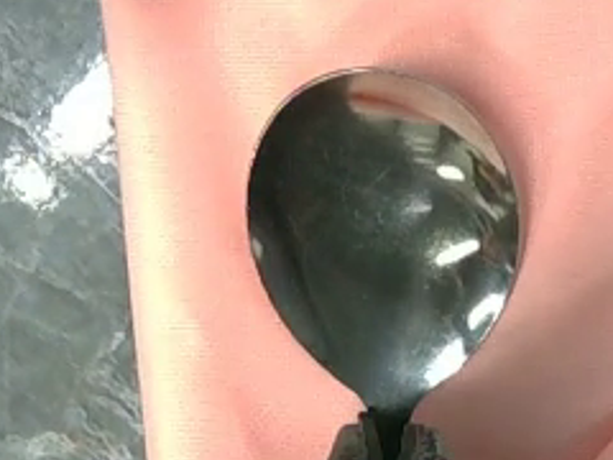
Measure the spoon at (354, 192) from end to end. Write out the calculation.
Actual size ≈ 4.0 cm
Edges: (278, 107), (484, 338)
Size in pixels = √((484 - 278)² + (338 - 107)²) = 310 px
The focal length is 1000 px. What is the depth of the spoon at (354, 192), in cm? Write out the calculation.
Distance from the camera = focal length · actual size / size in pixels = 1000 · 4.0 / 310 = 12.9 cm
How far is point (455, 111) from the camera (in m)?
0.127
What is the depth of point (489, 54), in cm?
12.9
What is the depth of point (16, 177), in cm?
15.4
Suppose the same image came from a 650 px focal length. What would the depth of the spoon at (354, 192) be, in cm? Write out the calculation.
Distance from the camera = focal length · actual size / size in pixels = 650 · 4.0 / 310 = 8.4 cm
